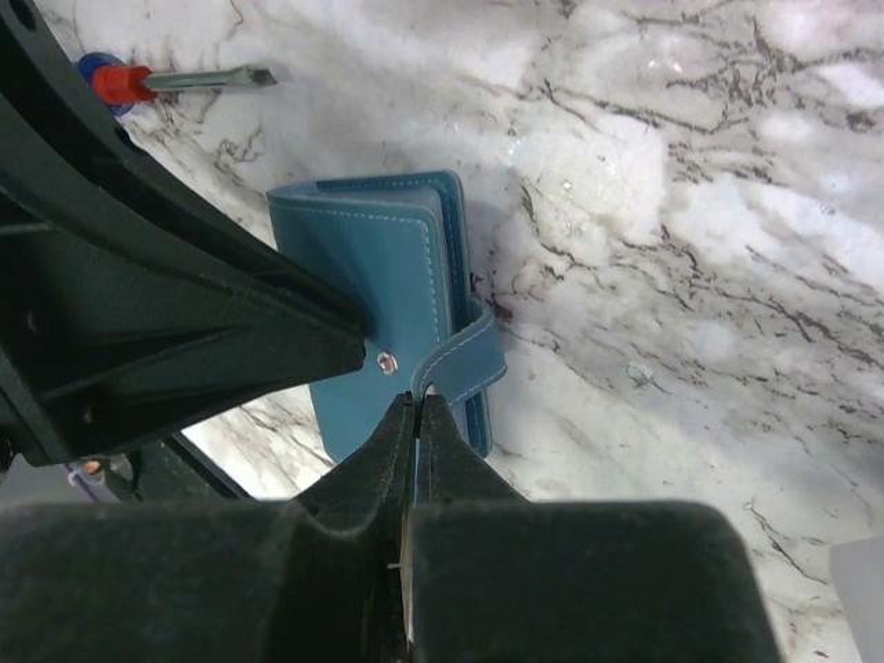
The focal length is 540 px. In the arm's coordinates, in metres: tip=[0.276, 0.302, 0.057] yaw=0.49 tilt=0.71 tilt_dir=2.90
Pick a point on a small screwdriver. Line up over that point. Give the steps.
Small screwdriver: at (145, 80)
Going straight down, the gripper lands at: (453, 383)
Gap right in the image ≈ -0.143 m
Gap up in the image ≈ 0.087 m
Image right, in the arm's axes = (cos(yaw), sin(yaw)) = (cos(0.49), sin(0.49)) = (0.882, 0.471)
Image up, in the arm's axes = (-sin(yaw), cos(yaw)) = (-0.471, 0.882)
Move = gap right × image right + gap up × image up = -0.143 × (0.882, 0.471) + 0.087 × (-0.471, 0.882) = (-0.167, 0.009) m
New position = tip + move = (0.276, 0.302) + (-0.167, 0.009) = (0.109, 0.311) m
Distance to move = √((-0.167)² + 0.009²) = 0.167 m
Lined up already (within 0.02 m)? 0.167 ≥ 0.02, so no
